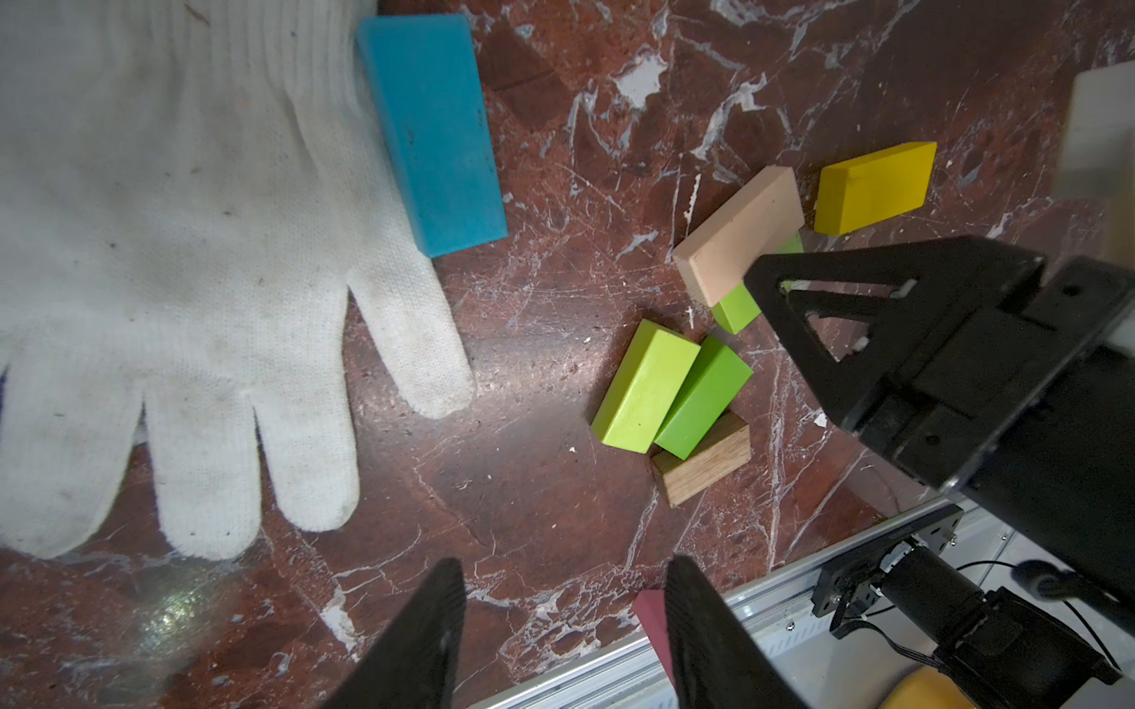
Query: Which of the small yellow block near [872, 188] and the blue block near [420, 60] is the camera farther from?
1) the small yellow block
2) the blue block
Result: 1)
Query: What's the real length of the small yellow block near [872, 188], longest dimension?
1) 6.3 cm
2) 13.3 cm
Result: 1)
